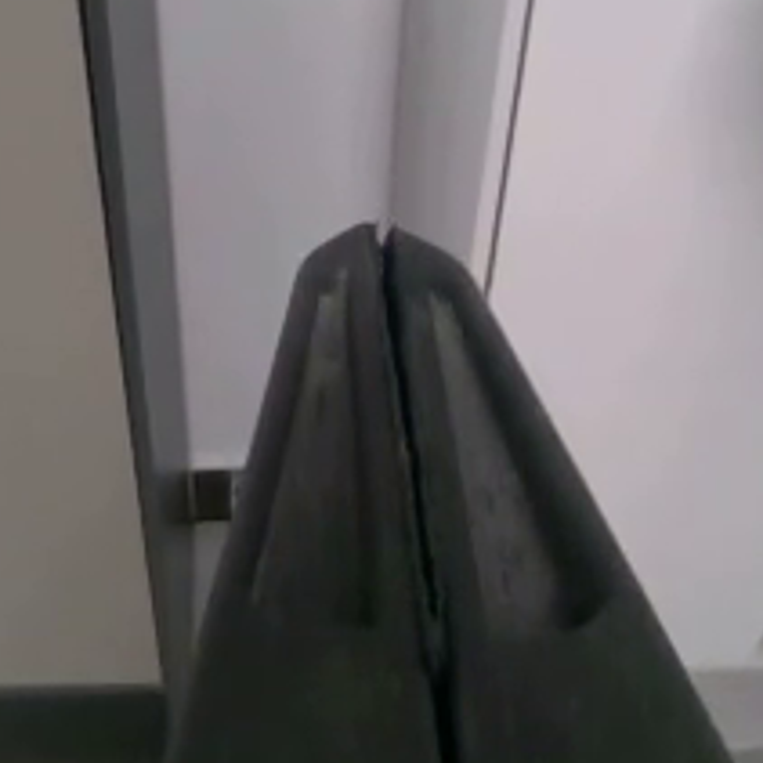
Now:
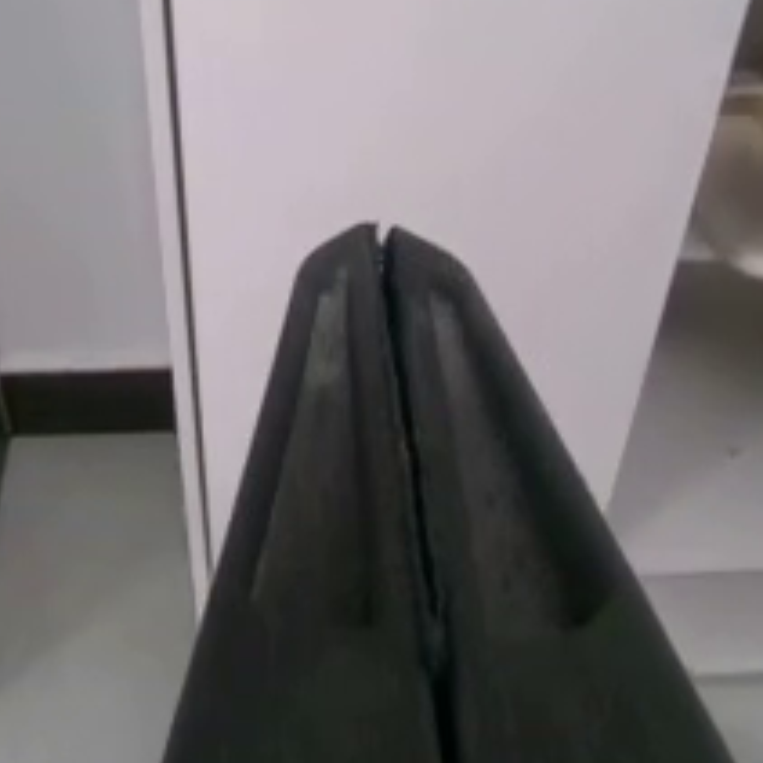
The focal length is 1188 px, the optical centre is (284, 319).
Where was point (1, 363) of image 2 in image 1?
[197, 460]
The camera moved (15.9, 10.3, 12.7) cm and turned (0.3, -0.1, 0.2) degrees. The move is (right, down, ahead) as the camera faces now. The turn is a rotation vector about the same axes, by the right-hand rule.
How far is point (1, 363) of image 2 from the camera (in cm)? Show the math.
Same point in image 1: (197, 460)
Lens distortion: small
Without the rotation = (197, 460) rotated by (-0.3, 0.1, -0.2) degrees = (200, 467)
Shift in x = 200 - 1 = 199 px
Pixels from centre = 200 - 284 = -84 px
Depth = (focal length · move right - pixels from centre · move ahead) / shift = (1188 · 15.9 - (-84) · 12.7) / 199 = (18889.2 - (-1066.8)) / 199 = 19956 / 199 = 100.3 cm
